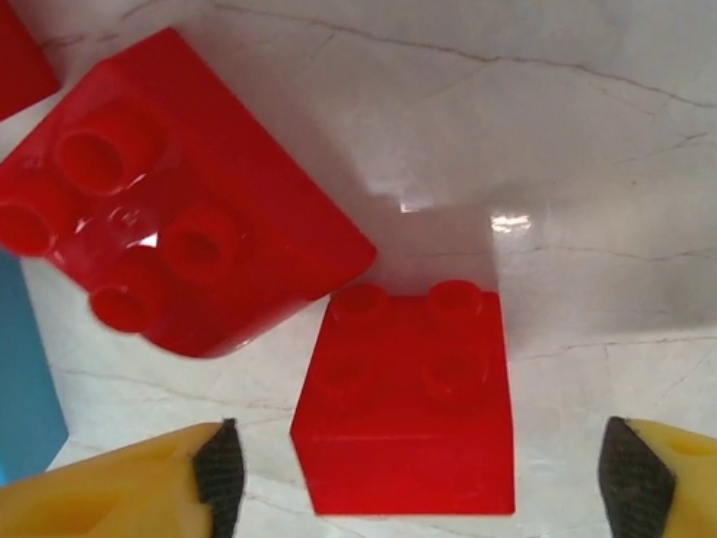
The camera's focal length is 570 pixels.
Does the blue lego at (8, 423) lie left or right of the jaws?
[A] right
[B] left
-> B
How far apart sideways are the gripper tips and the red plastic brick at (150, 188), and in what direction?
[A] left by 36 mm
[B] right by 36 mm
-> A
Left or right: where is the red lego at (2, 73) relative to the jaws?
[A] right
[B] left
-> B
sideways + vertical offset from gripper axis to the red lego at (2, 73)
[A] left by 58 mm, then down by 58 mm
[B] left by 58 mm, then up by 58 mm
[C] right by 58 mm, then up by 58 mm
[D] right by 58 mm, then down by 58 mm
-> B
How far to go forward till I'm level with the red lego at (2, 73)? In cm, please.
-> 1.1 cm
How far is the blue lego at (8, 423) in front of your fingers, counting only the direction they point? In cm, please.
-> 1.4 cm
